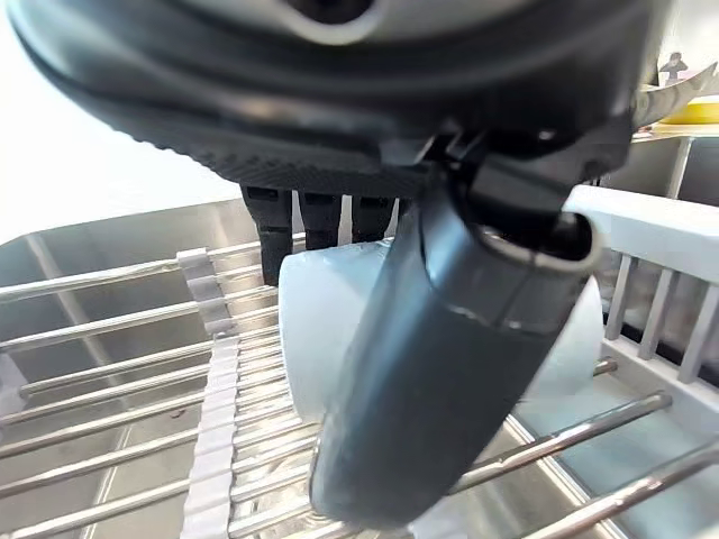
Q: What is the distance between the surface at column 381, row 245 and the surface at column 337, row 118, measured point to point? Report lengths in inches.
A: 2.6 inches
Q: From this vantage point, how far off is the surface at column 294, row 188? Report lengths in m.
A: 0.084 metres
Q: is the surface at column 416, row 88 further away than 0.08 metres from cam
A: nope
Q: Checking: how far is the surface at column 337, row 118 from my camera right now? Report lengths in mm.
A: 50 millimetres
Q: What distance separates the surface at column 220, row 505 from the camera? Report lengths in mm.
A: 103 millimetres
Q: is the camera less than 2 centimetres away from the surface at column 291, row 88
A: nope
